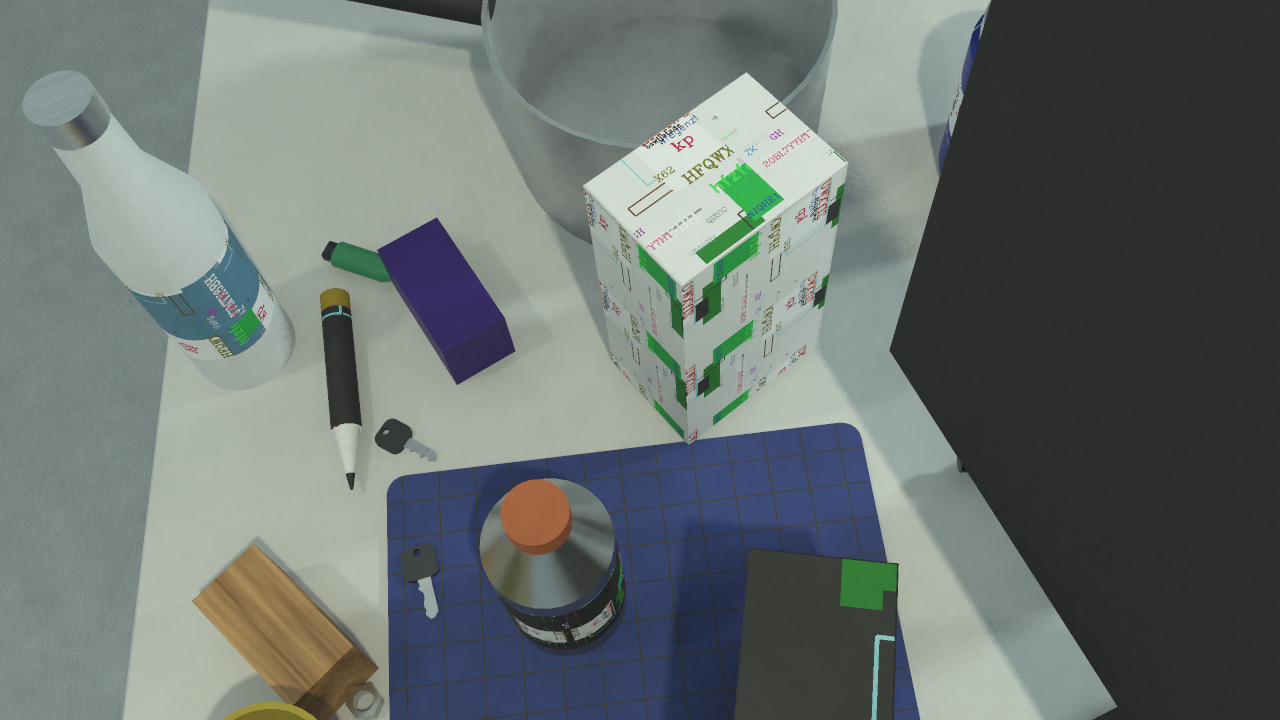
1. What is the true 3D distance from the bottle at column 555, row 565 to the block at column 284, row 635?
15.6 centimeters
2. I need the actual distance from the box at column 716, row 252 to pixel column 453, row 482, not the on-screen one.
23.4 centimeters
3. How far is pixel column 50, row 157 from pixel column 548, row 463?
138.2 centimeters
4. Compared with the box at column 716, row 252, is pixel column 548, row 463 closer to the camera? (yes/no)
no
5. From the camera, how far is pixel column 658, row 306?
55.5 centimeters
